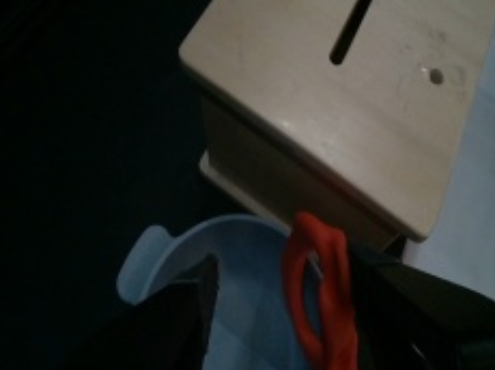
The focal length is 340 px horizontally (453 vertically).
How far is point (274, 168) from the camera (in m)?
0.217
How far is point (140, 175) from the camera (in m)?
0.275
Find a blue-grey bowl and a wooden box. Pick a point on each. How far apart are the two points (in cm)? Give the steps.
Blue-grey bowl: pixel (231, 353), depth ≈ 23.6 cm
Wooden box: pixel (343, 72), depth ≈ 18.8 cm
Offset across the image ≈ 15.0 cm
Depth offset = 23.6 - 18.8 = 4.8 cm
Distance = sqrt(offset across the image^2 + depth offset^2) = sqrt(15.0^2 + 4.8^2) = 15.7 cm
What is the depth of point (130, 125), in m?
0.287
